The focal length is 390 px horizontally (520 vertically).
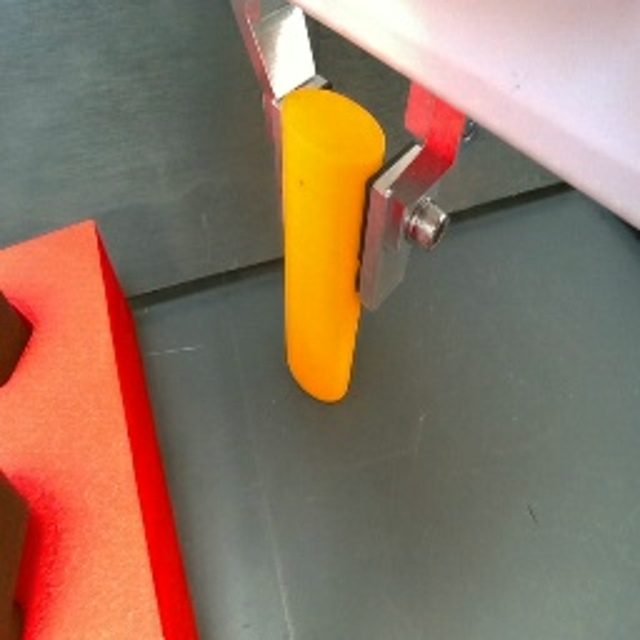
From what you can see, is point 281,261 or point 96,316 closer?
point 96,316

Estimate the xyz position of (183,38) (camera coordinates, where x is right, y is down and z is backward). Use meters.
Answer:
(-0.065, -0.108, -0.197)

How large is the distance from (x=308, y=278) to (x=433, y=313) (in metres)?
0.104

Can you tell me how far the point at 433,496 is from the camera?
164 mm

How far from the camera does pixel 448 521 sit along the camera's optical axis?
159 mm

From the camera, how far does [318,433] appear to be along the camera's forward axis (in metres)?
0.178

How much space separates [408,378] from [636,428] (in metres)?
0.104

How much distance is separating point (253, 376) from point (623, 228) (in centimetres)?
24.3

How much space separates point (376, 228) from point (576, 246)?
0.628ft

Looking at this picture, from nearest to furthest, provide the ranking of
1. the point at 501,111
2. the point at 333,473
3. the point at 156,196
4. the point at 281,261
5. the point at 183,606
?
the point at 501,111 < the point at 183,606 < the point at 333,473 < the point at 156,196 < the point at 281,261

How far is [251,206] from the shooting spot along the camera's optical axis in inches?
8.36

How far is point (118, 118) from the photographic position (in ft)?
0.638

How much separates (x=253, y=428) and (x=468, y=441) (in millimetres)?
97

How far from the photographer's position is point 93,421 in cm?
12.4

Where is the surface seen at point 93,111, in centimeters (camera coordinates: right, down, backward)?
(-10.8, -7.9, -19.2)

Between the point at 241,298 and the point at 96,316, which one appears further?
the point at 241,298

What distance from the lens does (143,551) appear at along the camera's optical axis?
0.347 feet

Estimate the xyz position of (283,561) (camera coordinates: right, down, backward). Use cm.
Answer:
(-1.1, 6.9, -15.1)

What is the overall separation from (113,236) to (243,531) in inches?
5.07

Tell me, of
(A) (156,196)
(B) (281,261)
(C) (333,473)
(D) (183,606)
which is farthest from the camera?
(B) (281,261)

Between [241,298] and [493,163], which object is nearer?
[241,298]

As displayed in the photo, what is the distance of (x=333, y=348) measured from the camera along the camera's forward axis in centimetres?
15.5

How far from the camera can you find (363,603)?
5.67 inches
